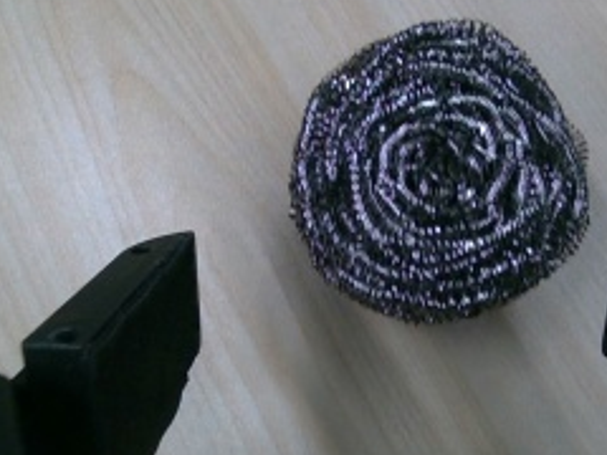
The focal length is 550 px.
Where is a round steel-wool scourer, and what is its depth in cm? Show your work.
Pixel: (441, 178)
Opposite edges: (312, 257), (554, 96)
Size in the image = sqrt((554 - 312)**2 + (257 - 96)**2) = 291 px
Physical size ~ 5.5 cm
Depth = focal length * physical size / size in the image = 550 * 5.5 / 291 = 10.4 cm
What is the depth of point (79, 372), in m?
0.06
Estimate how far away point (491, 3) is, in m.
0.14
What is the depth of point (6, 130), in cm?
14.7
